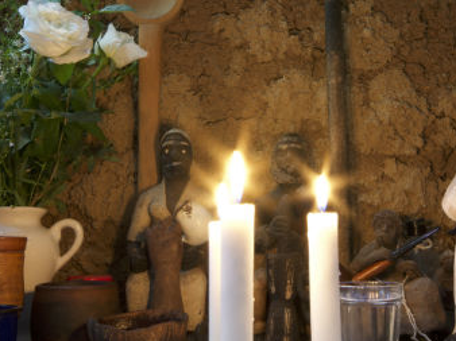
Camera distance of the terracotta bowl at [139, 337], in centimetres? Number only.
70.9
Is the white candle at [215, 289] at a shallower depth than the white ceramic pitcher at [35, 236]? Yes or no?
Yes
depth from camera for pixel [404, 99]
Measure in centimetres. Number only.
114.9
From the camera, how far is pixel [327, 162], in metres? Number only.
1.136
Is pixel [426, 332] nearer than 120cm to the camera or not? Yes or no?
Yes
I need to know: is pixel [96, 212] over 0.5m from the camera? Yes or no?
Yes
